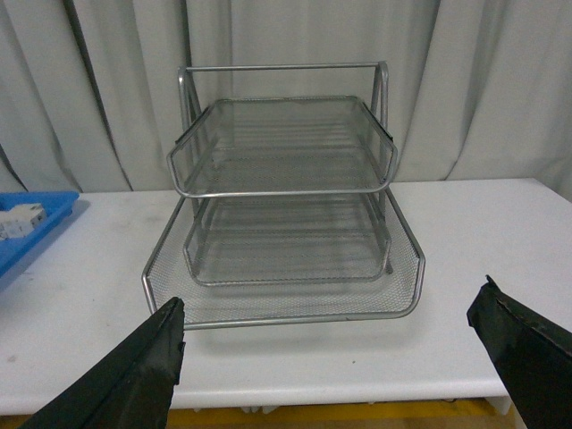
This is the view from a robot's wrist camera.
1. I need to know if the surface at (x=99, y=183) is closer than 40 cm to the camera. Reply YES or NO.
NO
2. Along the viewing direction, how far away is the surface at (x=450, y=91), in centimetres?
about 65.2 cm
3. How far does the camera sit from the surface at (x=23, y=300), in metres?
about 0.497 m
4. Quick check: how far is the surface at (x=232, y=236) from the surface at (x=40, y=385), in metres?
about 0.323 m
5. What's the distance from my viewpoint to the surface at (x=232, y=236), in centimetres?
about 60.8 cm
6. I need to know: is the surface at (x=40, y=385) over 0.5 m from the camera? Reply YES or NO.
NO
